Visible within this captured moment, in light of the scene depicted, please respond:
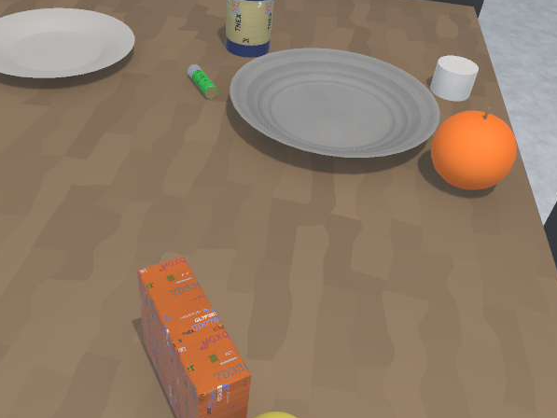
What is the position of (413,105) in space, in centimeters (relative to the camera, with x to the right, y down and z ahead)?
(13.7, -10.4, 58.4)

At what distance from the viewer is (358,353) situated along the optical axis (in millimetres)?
369

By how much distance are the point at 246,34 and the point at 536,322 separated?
425mm

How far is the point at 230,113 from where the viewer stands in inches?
22.44

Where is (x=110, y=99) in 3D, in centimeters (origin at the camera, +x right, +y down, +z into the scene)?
(-16.7, -10.9, 56.9)

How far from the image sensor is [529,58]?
2.264m

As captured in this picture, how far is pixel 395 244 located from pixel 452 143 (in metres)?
0.102

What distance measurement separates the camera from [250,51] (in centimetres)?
65.9

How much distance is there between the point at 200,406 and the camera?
26.6 centimetres

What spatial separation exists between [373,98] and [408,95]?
0.036 m

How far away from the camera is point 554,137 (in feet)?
6.006

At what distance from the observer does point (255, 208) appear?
18.33 inches

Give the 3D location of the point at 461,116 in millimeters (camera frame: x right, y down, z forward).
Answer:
(154, -78, 487)

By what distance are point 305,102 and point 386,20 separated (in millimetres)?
267

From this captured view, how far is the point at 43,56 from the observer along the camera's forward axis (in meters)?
0.614

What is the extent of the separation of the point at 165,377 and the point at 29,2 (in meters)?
0.593

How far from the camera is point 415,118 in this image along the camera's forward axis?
1.858 feet

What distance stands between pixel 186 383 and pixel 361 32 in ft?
1.916
